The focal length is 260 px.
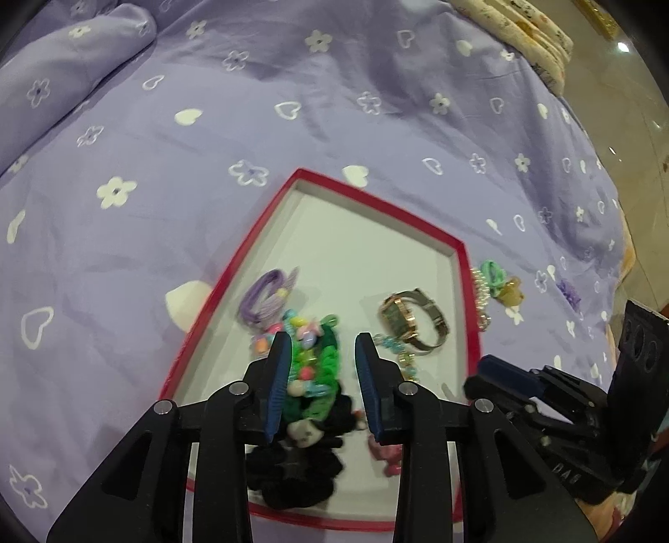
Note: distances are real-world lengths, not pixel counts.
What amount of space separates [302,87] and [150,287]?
1.157ft

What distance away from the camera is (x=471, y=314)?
219 mm

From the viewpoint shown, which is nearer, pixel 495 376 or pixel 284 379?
pixel 284 379

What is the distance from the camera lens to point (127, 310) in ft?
0.466

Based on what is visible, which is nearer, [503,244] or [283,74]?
[283,74]

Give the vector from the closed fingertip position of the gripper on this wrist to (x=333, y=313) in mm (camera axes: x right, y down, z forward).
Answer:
(9, -5, 71)

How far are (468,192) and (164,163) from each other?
43.8cm

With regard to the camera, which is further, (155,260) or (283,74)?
(283,74)

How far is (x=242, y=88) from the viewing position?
304 mm

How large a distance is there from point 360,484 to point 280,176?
0.292 m

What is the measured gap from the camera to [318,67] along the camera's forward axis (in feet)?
1.033

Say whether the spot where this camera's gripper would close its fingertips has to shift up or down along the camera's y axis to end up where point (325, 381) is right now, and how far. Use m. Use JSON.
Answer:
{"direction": "down", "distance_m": 0.028}

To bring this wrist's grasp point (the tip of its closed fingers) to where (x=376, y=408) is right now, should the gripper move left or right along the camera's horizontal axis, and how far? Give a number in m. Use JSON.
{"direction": "right", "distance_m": 0.017}

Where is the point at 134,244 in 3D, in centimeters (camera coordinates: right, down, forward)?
(-15.3, -2.5, 16.8)

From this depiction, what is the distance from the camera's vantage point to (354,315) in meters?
0.206

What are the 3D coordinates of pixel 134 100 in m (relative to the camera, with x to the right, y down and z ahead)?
(-0.285, -0.265, 0.242)

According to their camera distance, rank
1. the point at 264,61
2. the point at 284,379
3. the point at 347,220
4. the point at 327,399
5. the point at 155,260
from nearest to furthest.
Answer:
the point at 284,379 < the point at 327,399 < the point at 155,260 < the point at 347,220 < the point at 264,61

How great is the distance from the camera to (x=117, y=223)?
0.556 ft

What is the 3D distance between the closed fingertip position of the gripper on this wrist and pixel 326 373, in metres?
0.030

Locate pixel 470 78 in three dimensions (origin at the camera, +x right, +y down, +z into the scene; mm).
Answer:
(286, -382, 329)

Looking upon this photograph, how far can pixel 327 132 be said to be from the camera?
0.323 metres

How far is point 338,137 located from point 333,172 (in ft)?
0.218

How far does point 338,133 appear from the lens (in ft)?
1.077

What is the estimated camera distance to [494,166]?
0.417 meters

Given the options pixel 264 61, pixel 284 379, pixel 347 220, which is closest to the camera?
pixel 284 379

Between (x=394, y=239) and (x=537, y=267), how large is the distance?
0.316 m

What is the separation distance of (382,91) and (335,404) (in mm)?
450
